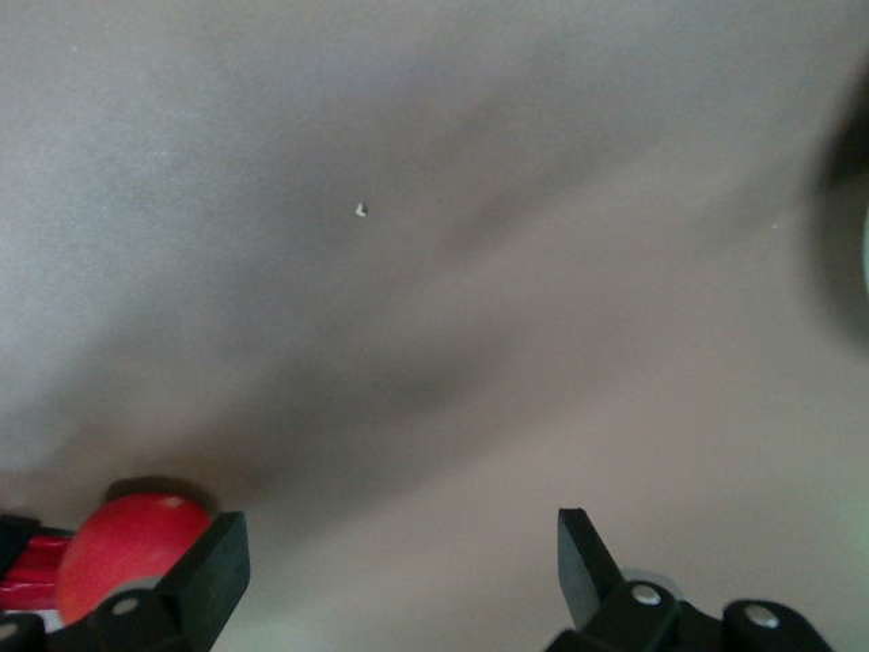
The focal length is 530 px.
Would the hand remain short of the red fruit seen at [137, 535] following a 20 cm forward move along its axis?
No.
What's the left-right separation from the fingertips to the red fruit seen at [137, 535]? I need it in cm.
15.2 cm to the left.
